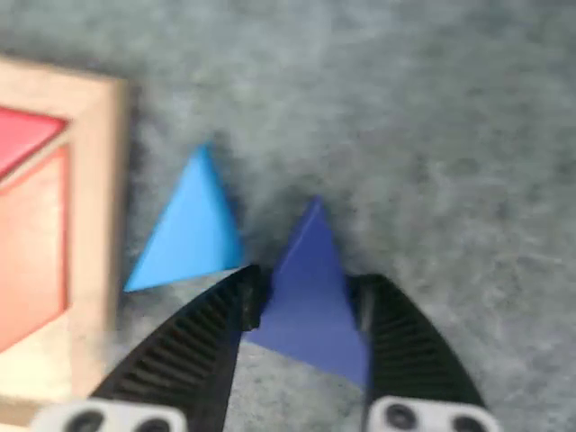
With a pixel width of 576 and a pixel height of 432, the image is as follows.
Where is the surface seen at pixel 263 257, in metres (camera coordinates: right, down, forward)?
(-0.006, 0.013, 0.116)

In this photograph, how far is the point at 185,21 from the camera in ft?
0.303

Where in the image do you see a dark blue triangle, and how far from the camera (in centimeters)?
[310,310], 11.4 centimeters

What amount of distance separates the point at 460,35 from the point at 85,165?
0.091 meters

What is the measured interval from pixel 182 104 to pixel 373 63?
46mm

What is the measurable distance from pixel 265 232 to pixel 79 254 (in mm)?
49

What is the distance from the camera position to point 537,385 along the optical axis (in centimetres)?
13.2

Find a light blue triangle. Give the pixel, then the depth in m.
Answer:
(190, 238), 0.106 m

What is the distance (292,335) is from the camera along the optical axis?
4.61 inches

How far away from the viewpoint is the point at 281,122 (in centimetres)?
10.1

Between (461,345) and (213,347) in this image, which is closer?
(213,347)

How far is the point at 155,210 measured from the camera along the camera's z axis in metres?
0.111

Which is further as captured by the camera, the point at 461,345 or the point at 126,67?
the point at 461,345

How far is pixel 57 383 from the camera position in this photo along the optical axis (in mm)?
135

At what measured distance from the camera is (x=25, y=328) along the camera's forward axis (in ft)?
0.383

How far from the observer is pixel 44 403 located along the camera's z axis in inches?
5.40

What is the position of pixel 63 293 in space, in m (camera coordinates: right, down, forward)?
(-0.060, 0.023, 0.112)

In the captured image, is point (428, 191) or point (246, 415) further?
point (246, 415)

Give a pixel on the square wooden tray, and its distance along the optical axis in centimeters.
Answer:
[102, 180], 9.8 centimeters
